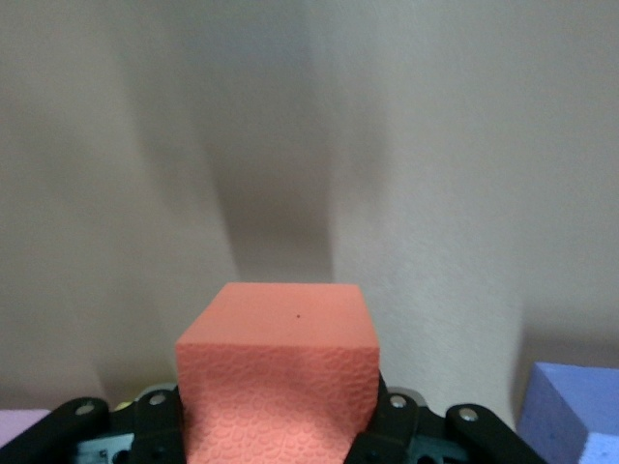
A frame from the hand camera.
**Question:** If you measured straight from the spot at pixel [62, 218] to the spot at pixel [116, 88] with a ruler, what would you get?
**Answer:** 9.5 cm

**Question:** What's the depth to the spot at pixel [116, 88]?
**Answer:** 22.0 cm

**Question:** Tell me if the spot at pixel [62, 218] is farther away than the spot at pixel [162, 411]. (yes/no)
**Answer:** Yes

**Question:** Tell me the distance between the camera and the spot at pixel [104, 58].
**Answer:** 21.6 cm

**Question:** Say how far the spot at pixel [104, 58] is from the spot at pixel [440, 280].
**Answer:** 23.9 cm

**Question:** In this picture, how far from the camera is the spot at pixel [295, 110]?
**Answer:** 21.3 cm

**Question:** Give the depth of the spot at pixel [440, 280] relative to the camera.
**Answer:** 23.2 cm

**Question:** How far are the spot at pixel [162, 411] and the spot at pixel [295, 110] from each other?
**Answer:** 16.5 cm

